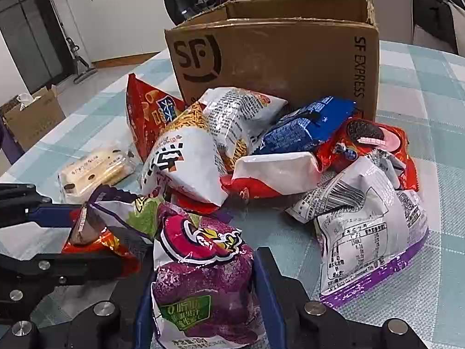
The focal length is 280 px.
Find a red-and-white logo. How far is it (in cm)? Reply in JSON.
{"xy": [183, 241], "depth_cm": 10.9}
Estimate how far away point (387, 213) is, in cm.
11.1
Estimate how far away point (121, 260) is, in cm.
16.2
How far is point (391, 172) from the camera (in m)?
0.140
